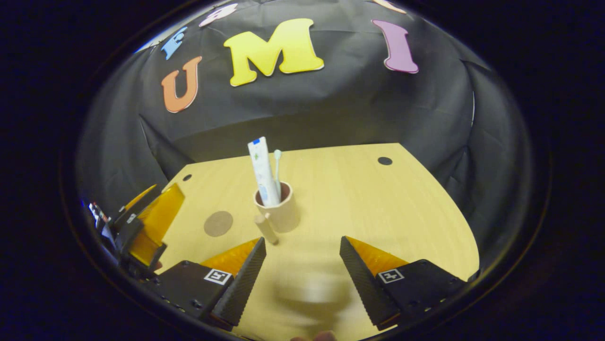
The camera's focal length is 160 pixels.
Depth-wise, which is further back, the wooden table near (377, 198) or the point at (292, 115)?
Answer:
The point at (292, 115).
What's the camera depth reading for the round brown coaster near (218, 223)?
Answer:
0.347 m.
Kindly provide the distance between the round brown coaster near (218, 223) and the tan cup near (283, 215).
Answer:
0.203 m.
Could you estimate how far the white toothpaste tube near (263, 173) is from the camera?
Answer:
0.235 m.
Does the tan cup near (283, 215) appear closer to the camera than the point at (368, 213) in this picture? (Y/N)
Answer:
Y.
Compare the point at (207, 206) with the point at (207, 264): which one is closer to the camera?
Answer:
The point at (207, 264).
Of the point at (354, 266) and the point at (344, 198), which one is farther from the camera?
Answer:
The point at (344, 198).
